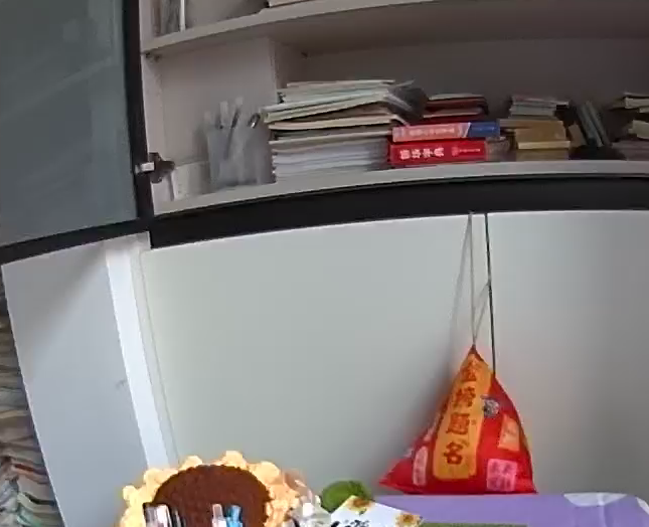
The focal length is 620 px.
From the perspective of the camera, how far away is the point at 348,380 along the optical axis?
0.888 meters

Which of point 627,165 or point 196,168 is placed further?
point 196,168

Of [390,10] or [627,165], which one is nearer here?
[627,165]

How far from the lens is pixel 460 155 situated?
2.727 feet

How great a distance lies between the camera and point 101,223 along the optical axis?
2.917 feet

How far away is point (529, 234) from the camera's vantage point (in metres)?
0.798

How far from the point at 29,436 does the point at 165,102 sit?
26.76 inches

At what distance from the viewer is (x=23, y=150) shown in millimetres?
945

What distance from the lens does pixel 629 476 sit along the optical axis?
79.3 cm

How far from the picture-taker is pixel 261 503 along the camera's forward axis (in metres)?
0.599

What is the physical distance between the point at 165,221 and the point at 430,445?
1.744 ft

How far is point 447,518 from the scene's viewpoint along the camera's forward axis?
1.975 ft

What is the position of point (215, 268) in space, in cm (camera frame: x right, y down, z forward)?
(-16.1, 0.3, 92.0)

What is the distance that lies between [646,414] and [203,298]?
67.5 cm

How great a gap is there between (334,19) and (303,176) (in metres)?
0.254

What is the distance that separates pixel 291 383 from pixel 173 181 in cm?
39.4

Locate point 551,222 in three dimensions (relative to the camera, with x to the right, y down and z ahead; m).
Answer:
(0.297, -0.063, 0.788)

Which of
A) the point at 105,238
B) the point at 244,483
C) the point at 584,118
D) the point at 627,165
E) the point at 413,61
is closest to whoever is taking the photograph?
the point at 244,483

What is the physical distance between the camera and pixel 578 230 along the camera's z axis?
780mm

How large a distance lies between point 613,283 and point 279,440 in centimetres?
54.7

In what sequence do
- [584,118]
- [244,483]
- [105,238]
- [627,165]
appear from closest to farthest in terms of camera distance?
[244,483] → [627,165] → [105,238] → [584,118]

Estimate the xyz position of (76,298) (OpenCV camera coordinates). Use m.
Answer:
(-0.386, 0.037, 0.918)

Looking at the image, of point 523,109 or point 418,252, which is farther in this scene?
point 523,109
